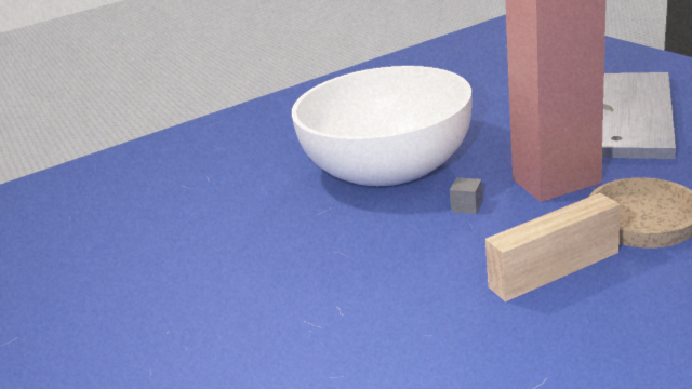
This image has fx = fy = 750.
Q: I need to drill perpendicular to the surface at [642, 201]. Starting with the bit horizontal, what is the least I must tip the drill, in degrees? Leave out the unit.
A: 90
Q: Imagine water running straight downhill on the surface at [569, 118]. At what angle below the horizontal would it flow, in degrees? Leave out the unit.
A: 90
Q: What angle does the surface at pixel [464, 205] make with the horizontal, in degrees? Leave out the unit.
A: 90
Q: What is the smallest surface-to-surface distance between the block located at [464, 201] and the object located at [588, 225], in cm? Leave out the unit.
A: 9.5
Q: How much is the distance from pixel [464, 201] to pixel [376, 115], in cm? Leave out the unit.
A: 18.7
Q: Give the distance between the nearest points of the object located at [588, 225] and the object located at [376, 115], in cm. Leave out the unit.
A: 13.6
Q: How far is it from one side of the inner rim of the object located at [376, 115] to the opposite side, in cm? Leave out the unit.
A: 16.5
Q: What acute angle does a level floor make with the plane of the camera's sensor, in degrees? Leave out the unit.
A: 61
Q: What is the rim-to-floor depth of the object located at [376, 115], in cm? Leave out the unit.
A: 7.2
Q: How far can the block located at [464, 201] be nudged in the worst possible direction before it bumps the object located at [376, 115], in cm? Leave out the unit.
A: 2.2
